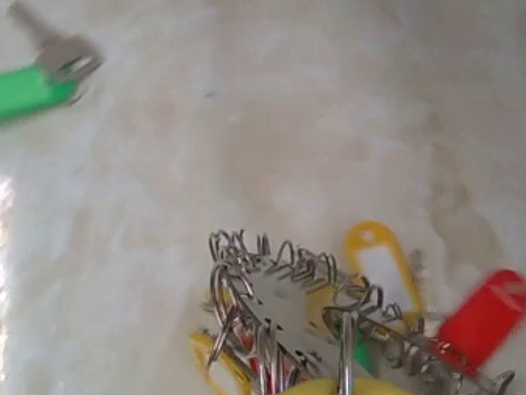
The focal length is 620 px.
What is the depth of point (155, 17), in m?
0.287
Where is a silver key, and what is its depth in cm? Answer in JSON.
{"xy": [67, 58], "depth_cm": 27.3}
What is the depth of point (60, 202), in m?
0.250
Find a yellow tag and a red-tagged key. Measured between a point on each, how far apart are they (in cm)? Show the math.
Yellow tag: pixel (376, 256), depth ≈ 25.3 cm
Red-tagged key: pixel (498, 303), depth ≈ 24.9 cm
Gap in the image plane ≈ 5.3 cm
Depth gap = 25.3 - 24.9 = 0.4 cm
Total distance = √(gap in the image plane² + depth gap²) = √(5.3² + 0.4²) = 5.3 cm
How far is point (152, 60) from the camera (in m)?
0.279
